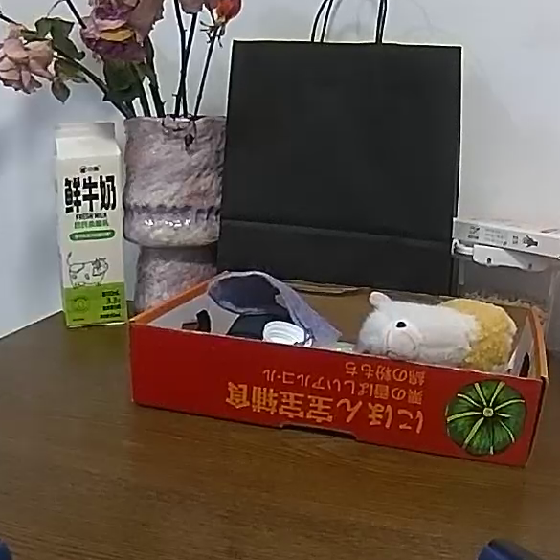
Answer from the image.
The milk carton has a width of 2.8 inches.
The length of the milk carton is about 9.2 inches.
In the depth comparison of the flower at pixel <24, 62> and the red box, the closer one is the red box.
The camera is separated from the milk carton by 29.8 inches.
